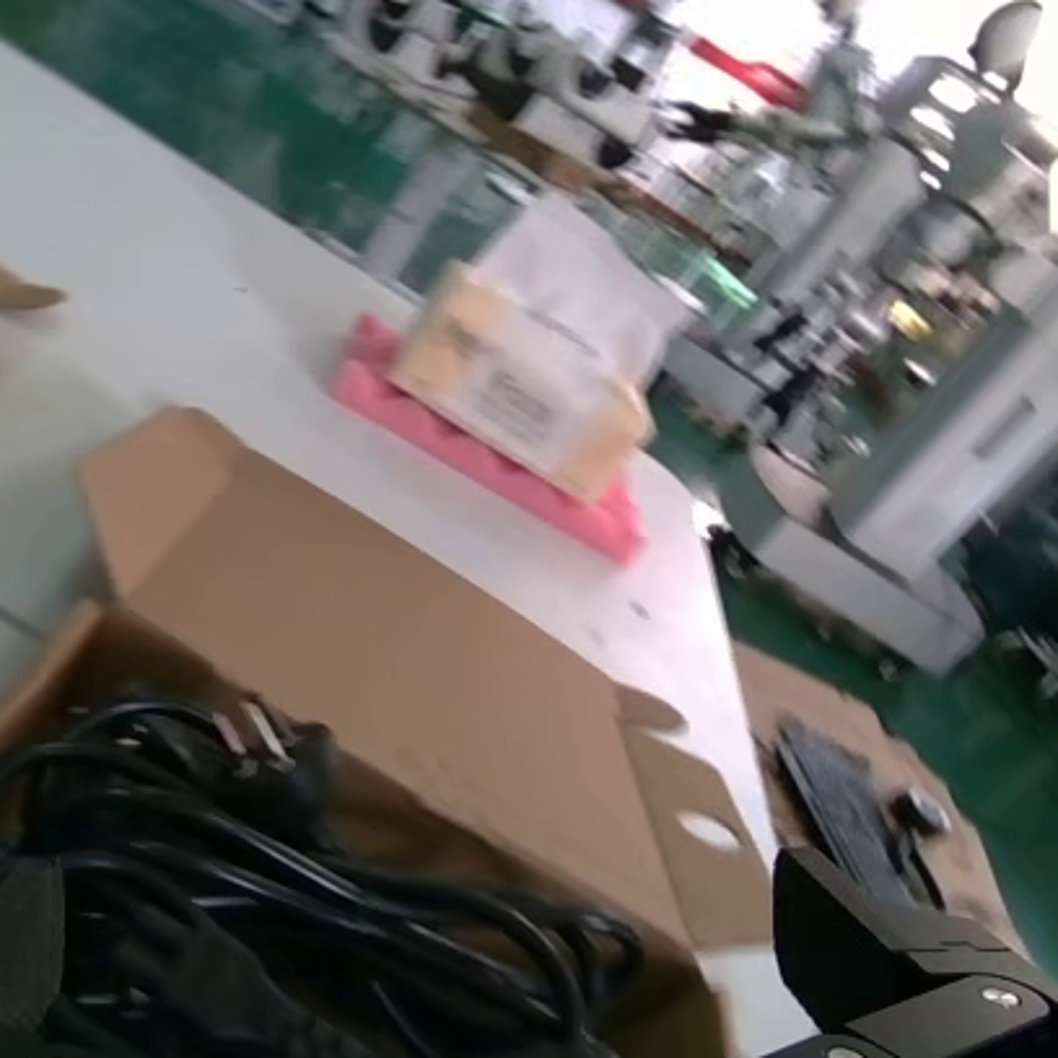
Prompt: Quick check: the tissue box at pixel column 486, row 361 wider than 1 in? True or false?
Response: True.

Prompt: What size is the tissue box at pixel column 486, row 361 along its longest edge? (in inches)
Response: Approximately 6.2 in.

